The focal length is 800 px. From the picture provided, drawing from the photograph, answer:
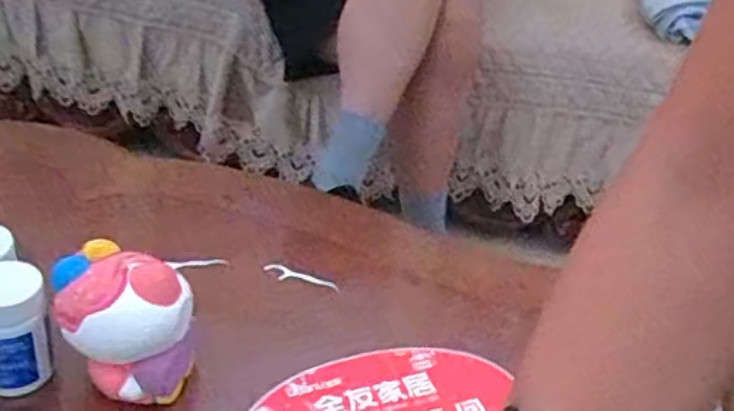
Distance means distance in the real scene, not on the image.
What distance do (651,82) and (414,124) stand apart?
412 millimetres

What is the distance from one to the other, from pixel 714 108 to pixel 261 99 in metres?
1.309

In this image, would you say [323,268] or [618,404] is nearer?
[618,404]

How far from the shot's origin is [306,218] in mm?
830

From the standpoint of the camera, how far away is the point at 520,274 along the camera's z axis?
0.781 metres

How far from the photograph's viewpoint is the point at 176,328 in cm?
58.1

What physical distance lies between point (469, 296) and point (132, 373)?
12.66 inches

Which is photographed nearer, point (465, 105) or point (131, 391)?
point (131, 391)

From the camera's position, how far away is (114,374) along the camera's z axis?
0.583m

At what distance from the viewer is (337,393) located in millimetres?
639

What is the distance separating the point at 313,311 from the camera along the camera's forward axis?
741 millimetres

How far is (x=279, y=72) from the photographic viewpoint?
1507 mm

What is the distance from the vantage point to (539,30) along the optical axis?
1477mm

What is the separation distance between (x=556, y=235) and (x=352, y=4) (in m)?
0.654

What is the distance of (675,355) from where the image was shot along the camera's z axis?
0.285 metres

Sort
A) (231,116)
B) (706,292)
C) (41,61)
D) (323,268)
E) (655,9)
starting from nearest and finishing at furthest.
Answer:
(706,292), (323,268), (655,9), (231,116), (41,61)

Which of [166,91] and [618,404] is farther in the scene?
[166,91]

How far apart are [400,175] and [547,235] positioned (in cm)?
36.0

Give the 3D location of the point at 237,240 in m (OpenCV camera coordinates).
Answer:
(-0.127, 0.034, 0.784)

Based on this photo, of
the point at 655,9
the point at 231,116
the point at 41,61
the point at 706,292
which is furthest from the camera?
the point at 41,61

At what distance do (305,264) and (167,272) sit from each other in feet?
0.647

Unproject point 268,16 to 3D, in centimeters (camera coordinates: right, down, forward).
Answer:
(-19.0, -36.5, 153.8)

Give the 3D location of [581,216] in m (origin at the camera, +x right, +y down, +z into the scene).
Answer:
(0.421, 0.021, 1.578)
